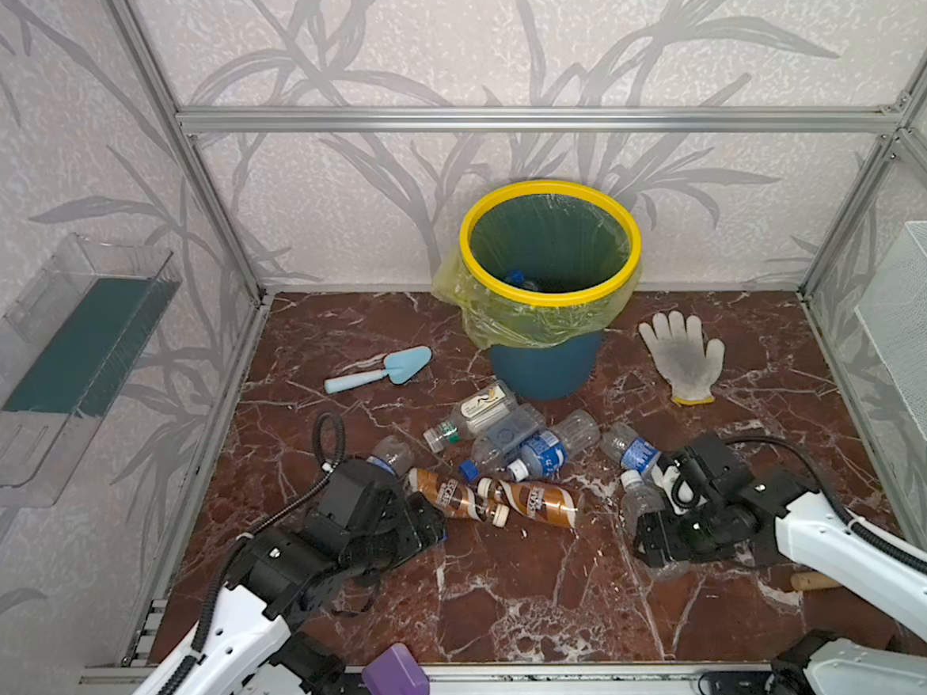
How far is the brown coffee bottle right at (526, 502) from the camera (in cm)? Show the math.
Actual size ~ 15.5 cm
Opposite edges: (476, 502), (576, 502)
Apparent size = 576 - 476 = 100 px
Focal length ~ 580 px
Depth = focal length * actual size / apparent size = 580 * 15.5 / 100 = 89.9 cm
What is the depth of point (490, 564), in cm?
87.3
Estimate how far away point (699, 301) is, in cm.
122.5
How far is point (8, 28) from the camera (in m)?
0.67
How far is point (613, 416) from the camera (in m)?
1.04
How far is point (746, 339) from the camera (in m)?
1.17
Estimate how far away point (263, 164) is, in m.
1.05
